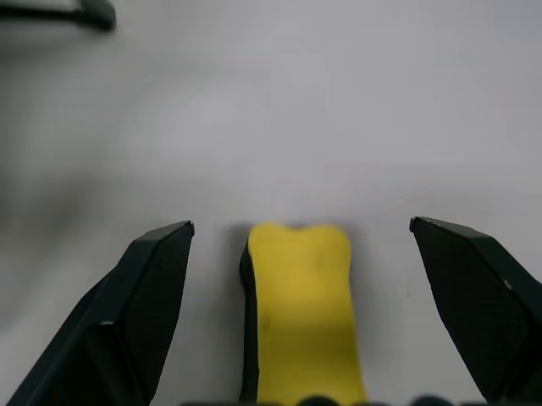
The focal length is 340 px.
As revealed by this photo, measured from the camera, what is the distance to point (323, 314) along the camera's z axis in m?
0.10

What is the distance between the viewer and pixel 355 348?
100 millimetres

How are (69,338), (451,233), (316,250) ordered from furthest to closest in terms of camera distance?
(316,250)
(451,233)
(69,338)

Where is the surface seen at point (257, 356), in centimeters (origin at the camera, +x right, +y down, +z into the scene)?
(-0.3, 4.4, 9.6)

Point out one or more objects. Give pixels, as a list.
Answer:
- yellow eraser (301, 313)

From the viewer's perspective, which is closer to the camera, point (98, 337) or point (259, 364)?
point (98, 337)

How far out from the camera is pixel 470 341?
0.248ft

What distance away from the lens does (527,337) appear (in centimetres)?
6.0

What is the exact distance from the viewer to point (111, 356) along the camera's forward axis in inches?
2.37

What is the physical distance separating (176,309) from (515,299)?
0.245 feet

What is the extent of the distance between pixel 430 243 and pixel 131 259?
0.08 m

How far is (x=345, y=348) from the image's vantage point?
0.10 m

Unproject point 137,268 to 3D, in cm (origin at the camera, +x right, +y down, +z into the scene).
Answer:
(-2.6, 1.4, 6.8)

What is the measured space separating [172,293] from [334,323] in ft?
0.17

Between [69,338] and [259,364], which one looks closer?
[69,338]

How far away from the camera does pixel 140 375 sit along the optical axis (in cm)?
6.6

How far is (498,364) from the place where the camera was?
0.07 metres
